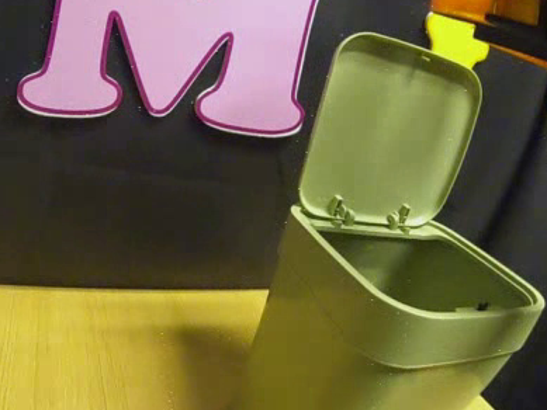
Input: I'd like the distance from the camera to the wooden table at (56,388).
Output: About 16.3 in.
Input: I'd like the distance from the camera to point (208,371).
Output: About 20.8 in.
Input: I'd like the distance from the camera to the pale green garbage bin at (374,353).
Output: About 11.1 in.
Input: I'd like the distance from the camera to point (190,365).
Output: About 20.8 in.
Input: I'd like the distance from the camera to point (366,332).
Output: About 11.3 in.
